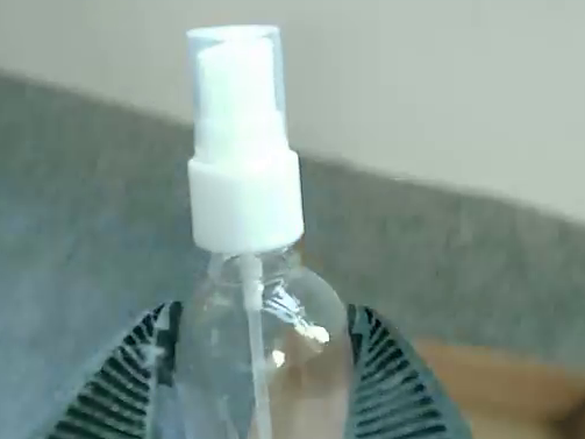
From this vantage point, how far off is the capped bottle seen at (250, 356)? 10.9 cm.
Tell me: the surface at (232, 384) or the surface at (88, 55), which is nearer the camera? The surface at (232, 384).
Say the depth of the surface at (575, 366). 28.1 cm.
Camera-to-surface at (144, 112) range? 44.5 cm.
